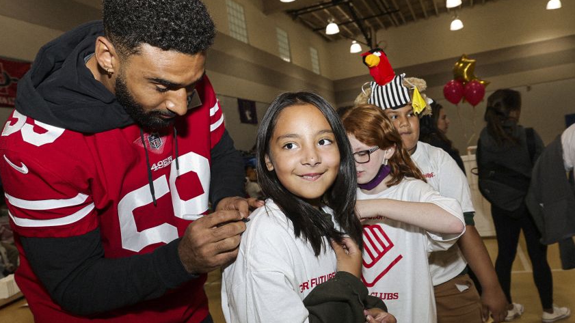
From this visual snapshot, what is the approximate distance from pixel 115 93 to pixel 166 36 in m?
0.25

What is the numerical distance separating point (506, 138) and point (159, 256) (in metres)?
3.06

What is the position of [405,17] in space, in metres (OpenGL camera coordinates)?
(4.78, 5.82, -17.61)

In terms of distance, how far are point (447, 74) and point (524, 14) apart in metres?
3.41

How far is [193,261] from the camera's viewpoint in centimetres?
105

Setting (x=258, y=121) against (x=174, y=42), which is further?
(x=258, y=121)

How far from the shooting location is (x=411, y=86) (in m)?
2.31

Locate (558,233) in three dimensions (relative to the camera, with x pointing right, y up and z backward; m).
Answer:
(1.71, -0.46, -2.65)

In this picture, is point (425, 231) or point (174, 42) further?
point (425, 231)

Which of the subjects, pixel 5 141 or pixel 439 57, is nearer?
pixel 5 141

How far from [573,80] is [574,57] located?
2.94ft

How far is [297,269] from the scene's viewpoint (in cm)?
119

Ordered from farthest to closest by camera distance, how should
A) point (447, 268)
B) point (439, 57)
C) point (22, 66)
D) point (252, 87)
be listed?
point (439, 57) → point (252, 87) → point (22, 66) → point (447, 268)

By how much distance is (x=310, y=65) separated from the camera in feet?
57.7

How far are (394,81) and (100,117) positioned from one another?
1553 millimetres

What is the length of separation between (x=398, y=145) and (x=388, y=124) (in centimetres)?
11

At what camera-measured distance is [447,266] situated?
76.4 inches

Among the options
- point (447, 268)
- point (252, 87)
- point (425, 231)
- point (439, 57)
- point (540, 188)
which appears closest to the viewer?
point (425, 231)

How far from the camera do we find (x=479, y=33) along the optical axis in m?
16.9

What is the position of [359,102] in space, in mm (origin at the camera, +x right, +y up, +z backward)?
(417, 341, -2501)

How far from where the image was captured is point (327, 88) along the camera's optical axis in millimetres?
18826

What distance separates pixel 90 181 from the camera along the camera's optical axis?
3.87ft

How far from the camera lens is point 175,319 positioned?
4.66ft
